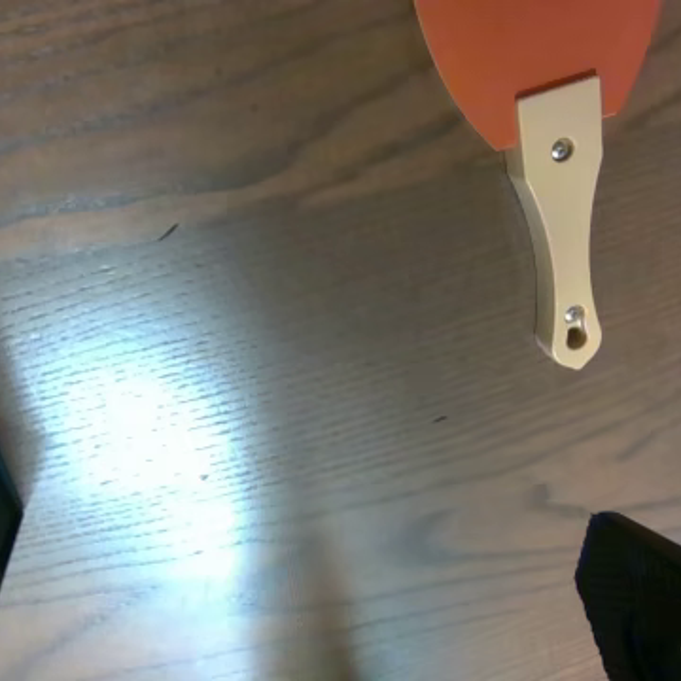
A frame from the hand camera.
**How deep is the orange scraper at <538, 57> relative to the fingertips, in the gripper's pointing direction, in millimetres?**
182 mm

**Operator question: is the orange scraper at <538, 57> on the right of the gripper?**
yes

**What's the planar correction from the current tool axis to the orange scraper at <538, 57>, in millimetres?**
95 mm to the right, 72 mm up

